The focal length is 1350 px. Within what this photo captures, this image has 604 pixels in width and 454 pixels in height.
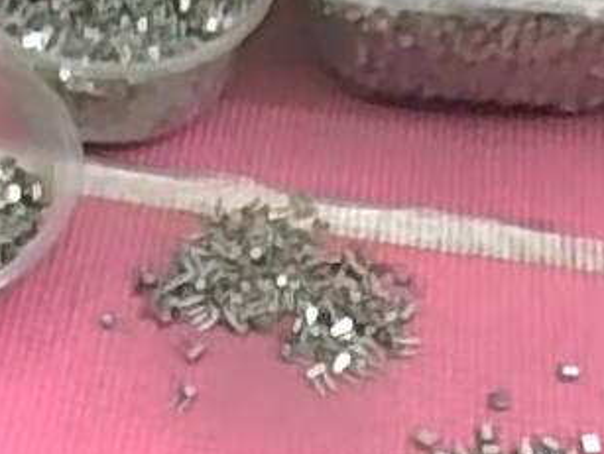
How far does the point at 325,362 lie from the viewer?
1.436 ft

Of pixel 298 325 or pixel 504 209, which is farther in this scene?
pixel 504 209

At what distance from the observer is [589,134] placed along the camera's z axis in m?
0.52

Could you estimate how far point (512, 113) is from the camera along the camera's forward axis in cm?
51.7

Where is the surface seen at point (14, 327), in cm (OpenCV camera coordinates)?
(-9.4, 3.3, 43.5)

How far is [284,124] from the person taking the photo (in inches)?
19.76

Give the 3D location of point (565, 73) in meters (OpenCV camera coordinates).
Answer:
(0.093, -0.054, 0.494)

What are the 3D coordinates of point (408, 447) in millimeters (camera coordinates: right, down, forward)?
(33, 69, 422)

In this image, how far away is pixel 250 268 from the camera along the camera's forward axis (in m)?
0.46

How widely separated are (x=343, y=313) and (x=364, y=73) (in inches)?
3.85

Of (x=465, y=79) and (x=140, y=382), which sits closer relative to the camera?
(x=140, y=382)

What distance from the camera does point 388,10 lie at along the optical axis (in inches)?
18.57

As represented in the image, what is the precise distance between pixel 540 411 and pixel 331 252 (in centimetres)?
8.7

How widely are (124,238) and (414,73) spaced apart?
0.12m

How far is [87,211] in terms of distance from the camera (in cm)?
46.8

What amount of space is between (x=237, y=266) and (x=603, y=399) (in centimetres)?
12.7

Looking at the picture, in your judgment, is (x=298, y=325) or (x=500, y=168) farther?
(x=500, y=168)

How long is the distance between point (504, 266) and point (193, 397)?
12.2 centimetres

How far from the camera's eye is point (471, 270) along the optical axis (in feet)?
1.54

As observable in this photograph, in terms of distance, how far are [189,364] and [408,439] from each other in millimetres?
74

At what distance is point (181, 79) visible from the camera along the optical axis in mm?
461
